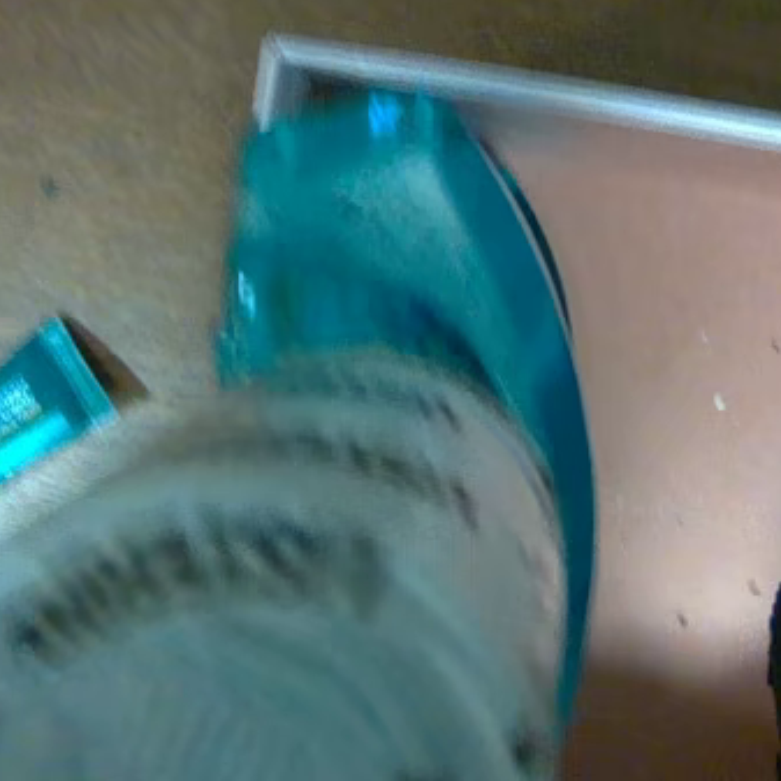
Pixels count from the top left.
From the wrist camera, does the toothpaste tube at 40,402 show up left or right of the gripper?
left
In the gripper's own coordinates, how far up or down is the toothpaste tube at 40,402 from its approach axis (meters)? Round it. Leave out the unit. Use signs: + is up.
-0.03
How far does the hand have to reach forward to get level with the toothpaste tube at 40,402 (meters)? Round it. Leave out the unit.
0.12
